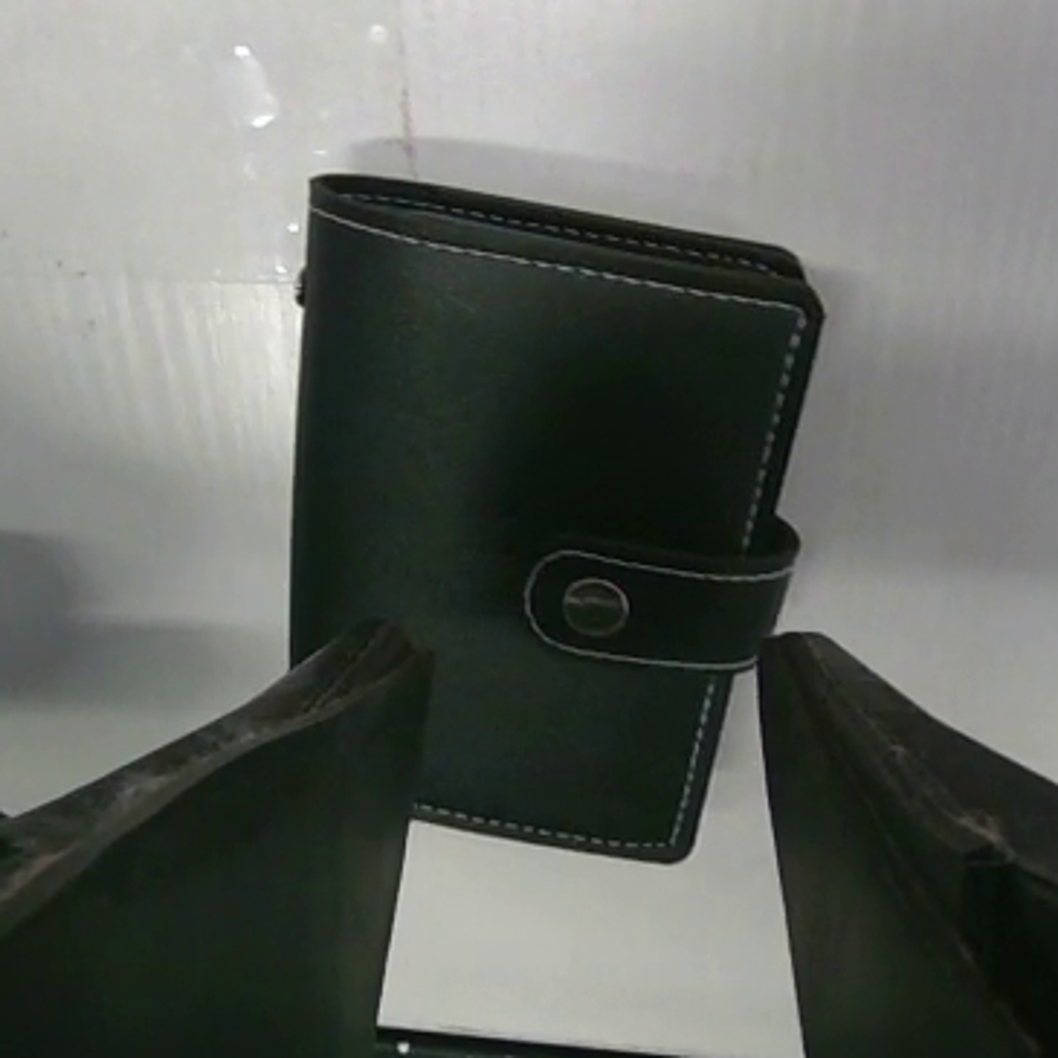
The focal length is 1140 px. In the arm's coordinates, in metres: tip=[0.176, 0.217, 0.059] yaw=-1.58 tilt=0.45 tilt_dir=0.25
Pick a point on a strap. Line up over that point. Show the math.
Strap: at (610, 601)
Going straight down, the gripper lands at: (629, 562)
Gap right in the picture ≈ -0.003 m
Gap up in the picture ≈ -0.007 m
Picture right, in the arm's axes = (cos(yaw), sin(yaw)) = (cos(-1.58), sin(-1.58)) = (-0.009, -1.000)
Picture up, in the arm's axes = (-sin(yaw), cos(yaw)) = (1.000, -0.009)
Move = gap right × picture right + gap up × picture up = -0.003 × (-0.009, -1.000) + (-0.007) × (1.000, -0.009) = (-0.007, 0.003) m
Goal = tip + move = (0.176, 0.217) + (-0.007, 0.003) = (0.169, 0.220) m
Length of the move = √((-0.007)² + 0.003²) = 0.008 m
Lined up before moving (within 0.02 m)? 0.008 < 0.02, so yes
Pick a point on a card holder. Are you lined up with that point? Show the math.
Card holder: at (552, 392)
Going straight down, the gripper lands at: (629, 562)
Gap right in the picture ≈ -0.012 m
Gap up in the picture ≈ 0.027 m
Picture right, in the arm's axes = (cos(yaw), sin(yaw)) = (cos(-1.58), sin(-1.58)) = (-0.009, -1.000)
Picture up, in the arm's axes = (-sin(yaw), cos(yaw)) = (1.000, -0.009)
Move = gap right × picture right + gap up × picture up = -0.012 × (-0.009, -1.000) + 0.027 × (1.000, -0.009) = (0.027, 0.012) m
Goal = tip + move = (0.176, 0.217) + (0.027, 0.012) = (0.203, 0.229) m
Length of the move = √(0.027² + 0.012²) = 0.030 m
Lined up (within 0.02 m)? 0.030 ≥ 0.02, so no
